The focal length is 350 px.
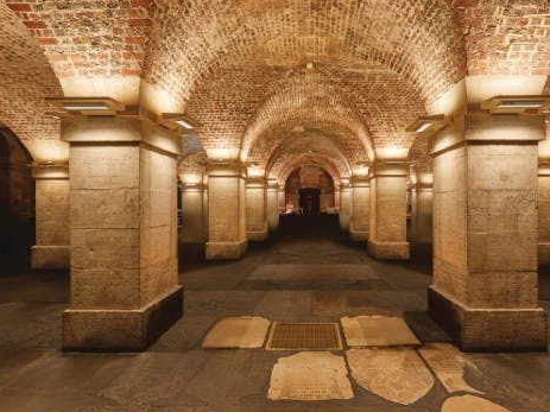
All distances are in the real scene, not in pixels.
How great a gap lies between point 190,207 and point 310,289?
13.1 meters

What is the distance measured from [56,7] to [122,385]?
431cm

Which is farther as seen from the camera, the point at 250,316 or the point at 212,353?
the point at 250,316

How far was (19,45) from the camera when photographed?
667 cm

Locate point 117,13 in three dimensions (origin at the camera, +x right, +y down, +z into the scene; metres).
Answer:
(-1.85, -2.27, 4.30)

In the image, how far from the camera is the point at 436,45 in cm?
477

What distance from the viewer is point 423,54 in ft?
16.9

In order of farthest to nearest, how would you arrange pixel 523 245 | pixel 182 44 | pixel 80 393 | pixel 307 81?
pixel 307 81
pixel 182 44
pixel 523 245
pixel 80 393

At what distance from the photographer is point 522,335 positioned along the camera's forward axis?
4122 millimetres

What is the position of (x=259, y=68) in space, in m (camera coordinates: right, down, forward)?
(-0.35, -3.45, 8.82)

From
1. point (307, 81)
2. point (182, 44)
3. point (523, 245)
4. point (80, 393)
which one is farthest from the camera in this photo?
point (307, 81)

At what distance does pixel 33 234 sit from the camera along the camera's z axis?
666 inches

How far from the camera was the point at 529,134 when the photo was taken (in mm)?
4198

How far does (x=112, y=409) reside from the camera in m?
3.27

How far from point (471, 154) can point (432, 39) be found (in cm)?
178

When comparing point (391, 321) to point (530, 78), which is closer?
point (530, 78)

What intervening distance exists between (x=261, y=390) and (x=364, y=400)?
100 cm

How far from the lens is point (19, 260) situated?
12.1 m

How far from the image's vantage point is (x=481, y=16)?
3.96m

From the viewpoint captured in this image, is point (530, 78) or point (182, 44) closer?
point (530, 78)

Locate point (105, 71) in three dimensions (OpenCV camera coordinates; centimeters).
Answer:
(-217, -173, 470)

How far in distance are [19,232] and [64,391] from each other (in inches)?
643

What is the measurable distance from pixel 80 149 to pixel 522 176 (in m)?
5.68
